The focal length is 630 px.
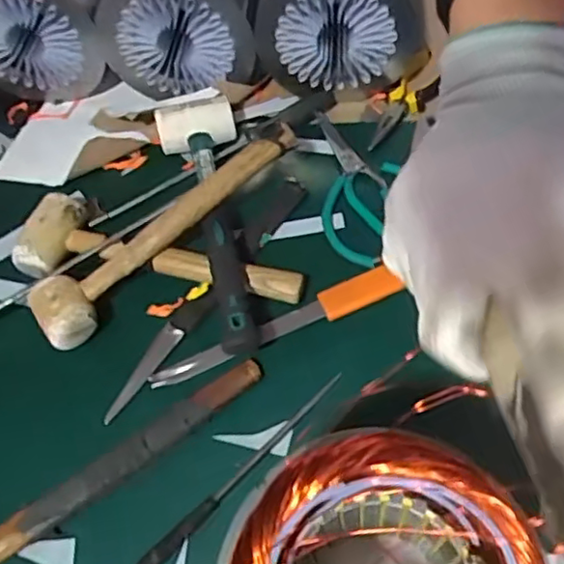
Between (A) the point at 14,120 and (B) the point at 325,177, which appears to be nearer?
(B) the point at 325,177

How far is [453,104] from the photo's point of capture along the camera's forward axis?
26.4 centimetres

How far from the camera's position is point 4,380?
540mm

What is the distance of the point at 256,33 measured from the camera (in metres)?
0.628

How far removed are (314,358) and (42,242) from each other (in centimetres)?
26.1

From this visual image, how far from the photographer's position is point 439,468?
0.932 feet

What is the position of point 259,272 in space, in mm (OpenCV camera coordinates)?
(-19, -8, 532)

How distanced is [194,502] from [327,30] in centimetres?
44.9

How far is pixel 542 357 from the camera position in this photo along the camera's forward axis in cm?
17.0

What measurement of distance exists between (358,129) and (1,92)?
412mm

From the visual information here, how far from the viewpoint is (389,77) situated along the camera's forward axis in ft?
2.129

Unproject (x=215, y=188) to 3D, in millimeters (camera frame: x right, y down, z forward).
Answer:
(-57, -81, 545)

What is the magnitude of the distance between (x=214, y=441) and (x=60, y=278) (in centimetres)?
18.9

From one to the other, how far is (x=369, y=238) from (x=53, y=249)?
28.5cm

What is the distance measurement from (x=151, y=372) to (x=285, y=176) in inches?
9.02

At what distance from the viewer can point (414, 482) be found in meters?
0.283

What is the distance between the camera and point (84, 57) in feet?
2.232

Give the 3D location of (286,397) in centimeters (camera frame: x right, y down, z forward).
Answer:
(0.4, 9.2, 50.4)

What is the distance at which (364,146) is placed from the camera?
629 millimetres

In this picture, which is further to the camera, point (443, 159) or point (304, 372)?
point (304, 372)

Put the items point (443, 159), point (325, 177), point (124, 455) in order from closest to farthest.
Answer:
1. point (443, 159)
2. point (124, 455)
3. point (325, 177)

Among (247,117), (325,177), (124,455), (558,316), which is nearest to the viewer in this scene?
(558,316)

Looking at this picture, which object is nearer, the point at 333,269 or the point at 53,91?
the point at 333,269
